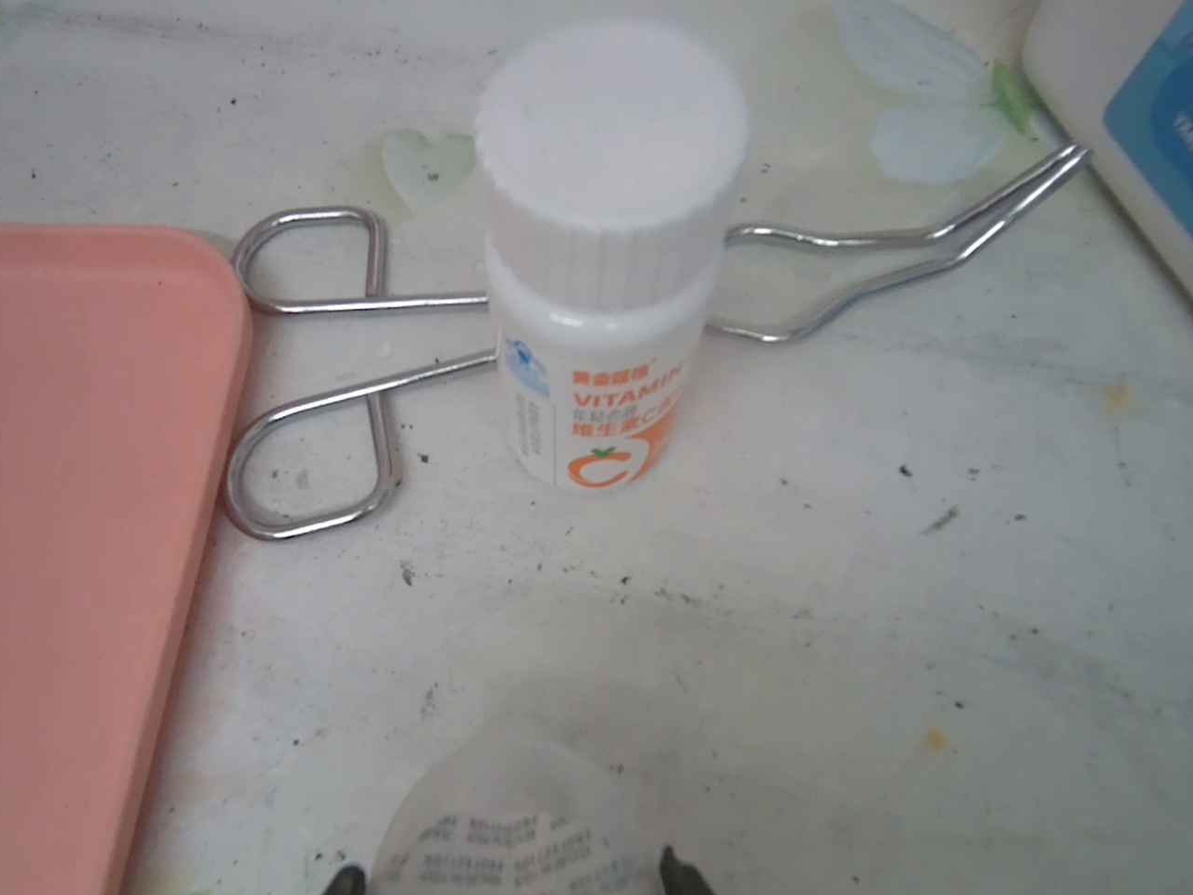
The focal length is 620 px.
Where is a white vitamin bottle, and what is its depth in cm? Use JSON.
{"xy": [612, 127], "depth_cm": 9.6}
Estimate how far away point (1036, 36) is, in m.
0.188
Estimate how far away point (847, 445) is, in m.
0.166
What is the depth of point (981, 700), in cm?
14.2
